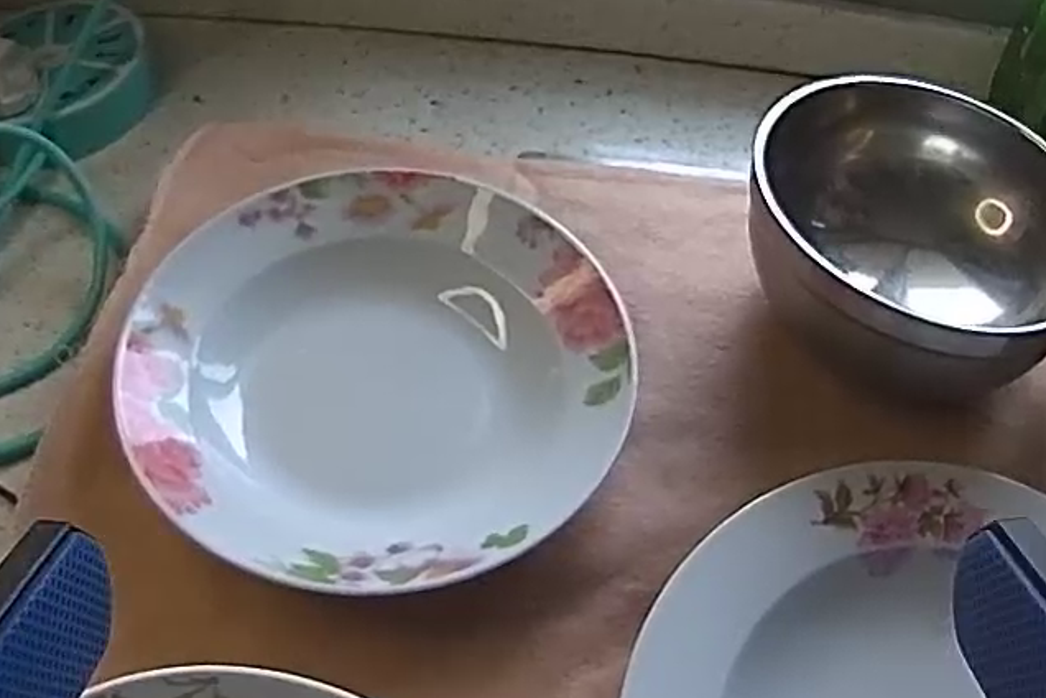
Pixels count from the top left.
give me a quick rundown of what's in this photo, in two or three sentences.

some white dishes with floral rims and a shiny metal bowl are sitting on a pinkish-brown sheet over a speckled counter. there's a teal plastic thing with a matching cord or tube at the left, and something green in the top right corner. two blue gripper tips poke in at the lower left and right.

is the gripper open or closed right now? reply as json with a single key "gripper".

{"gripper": "open"}

Looking at the rose-rimmed plate near [374, 376], how wide is it (cm)?

17.9

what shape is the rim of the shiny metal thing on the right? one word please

round

